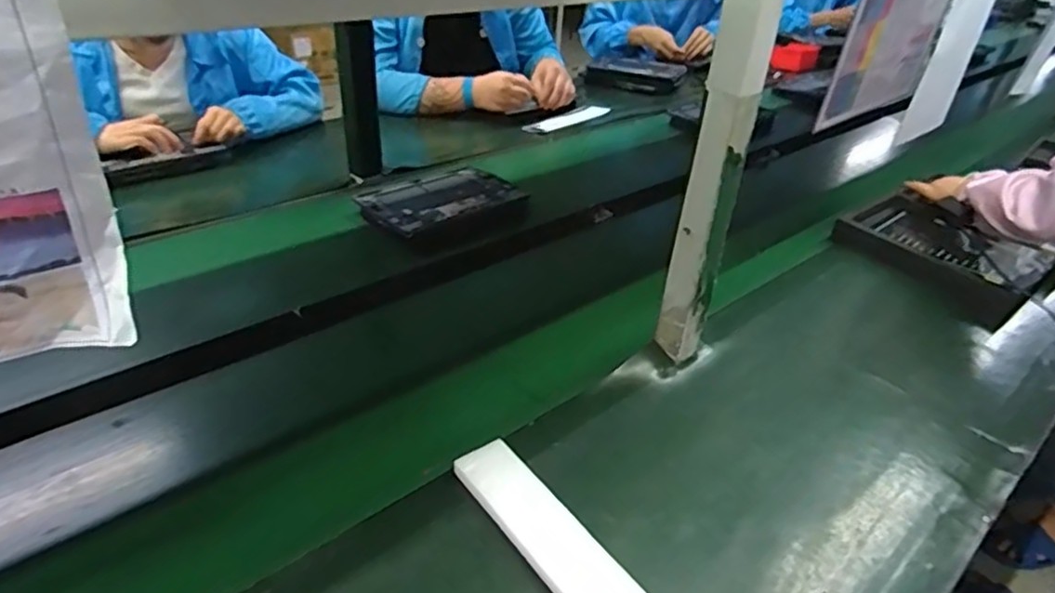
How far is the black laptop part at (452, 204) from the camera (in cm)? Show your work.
Edge pixels: (368, 223), (520, 190)
Real span ≈ 25.9 cm
Span in pixels = √((520 - 368)² + (223 - 190)²) = 156 px
Focal length ≈ 660 px
Distance = focal length · real span / span in pixels = 660 · 25.9 / 156 = 109.6 cm
